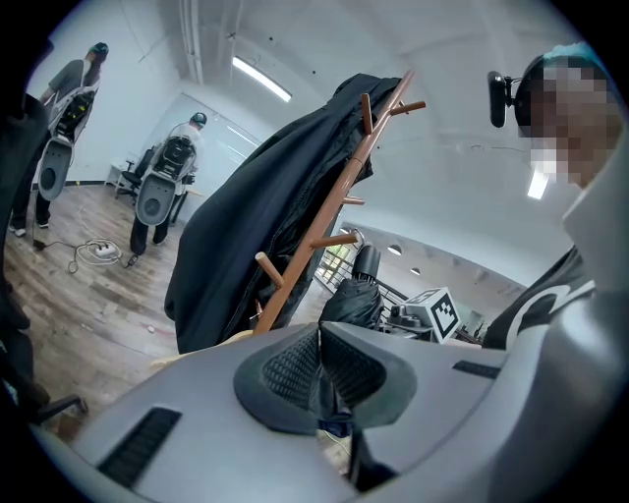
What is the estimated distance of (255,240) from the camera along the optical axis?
0.934 feet

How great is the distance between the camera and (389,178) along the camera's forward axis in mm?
3513

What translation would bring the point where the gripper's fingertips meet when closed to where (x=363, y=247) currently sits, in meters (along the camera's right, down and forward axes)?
(0.069, -0.059, 0.127)

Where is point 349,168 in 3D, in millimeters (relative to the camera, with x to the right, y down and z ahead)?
(71, -174, 288)

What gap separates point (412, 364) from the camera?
4.4 cm

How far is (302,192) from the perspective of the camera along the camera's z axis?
11.83 inches

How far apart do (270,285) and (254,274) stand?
48 mm

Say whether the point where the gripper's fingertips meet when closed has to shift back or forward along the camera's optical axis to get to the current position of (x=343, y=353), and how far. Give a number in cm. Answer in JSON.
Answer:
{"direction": "back", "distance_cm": 3.4}

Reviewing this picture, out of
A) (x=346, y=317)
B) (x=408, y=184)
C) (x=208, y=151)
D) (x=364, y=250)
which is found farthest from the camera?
(x=408, y=184)

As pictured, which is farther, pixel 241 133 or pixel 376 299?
pixel 241 133

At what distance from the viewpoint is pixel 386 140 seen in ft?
8.599

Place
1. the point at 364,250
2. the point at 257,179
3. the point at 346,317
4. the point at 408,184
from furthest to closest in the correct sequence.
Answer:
the point at 408,184, the point at 257,179, the point at 364,250, the point at 346,317

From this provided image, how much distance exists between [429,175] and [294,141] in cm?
378.7

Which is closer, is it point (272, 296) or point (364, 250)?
point (364, 250)

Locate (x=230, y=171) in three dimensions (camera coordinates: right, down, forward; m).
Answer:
(-1.923, -1.781, 2.841)

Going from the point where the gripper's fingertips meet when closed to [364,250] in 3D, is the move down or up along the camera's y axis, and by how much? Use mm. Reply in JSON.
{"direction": "up", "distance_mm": 54}

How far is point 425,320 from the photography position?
168 millimetres

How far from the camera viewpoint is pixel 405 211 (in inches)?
144.96

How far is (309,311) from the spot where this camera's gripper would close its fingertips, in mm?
2442

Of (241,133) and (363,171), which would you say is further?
(241,133)

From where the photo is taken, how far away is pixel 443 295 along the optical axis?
6.95 inches

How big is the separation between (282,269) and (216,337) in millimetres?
237

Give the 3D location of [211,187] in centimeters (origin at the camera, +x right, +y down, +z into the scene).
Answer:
(-226.2, -137.7, 269.6)

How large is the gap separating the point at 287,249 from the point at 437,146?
3440mm

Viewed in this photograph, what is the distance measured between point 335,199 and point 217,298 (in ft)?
1.069

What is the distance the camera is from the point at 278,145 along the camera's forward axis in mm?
261

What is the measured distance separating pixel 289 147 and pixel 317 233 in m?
0.191
